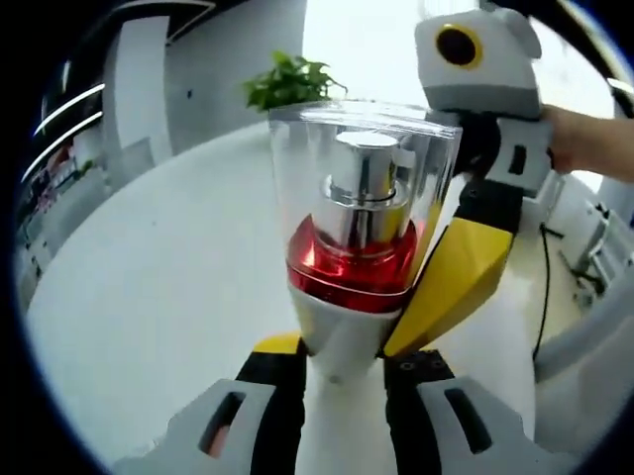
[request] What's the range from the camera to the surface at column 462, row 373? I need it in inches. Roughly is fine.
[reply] Approximately 5 inches
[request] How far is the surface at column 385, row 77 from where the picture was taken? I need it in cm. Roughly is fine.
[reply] Approximately 147 centimetres
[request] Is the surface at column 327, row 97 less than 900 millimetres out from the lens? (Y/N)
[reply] Y
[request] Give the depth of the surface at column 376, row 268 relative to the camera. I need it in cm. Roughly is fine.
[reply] Approximately 6 centimetres
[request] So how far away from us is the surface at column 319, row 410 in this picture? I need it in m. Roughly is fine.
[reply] Approximately 0.12 metres
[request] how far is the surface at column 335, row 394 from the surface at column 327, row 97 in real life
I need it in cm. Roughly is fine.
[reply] Approximately 84 centimetres
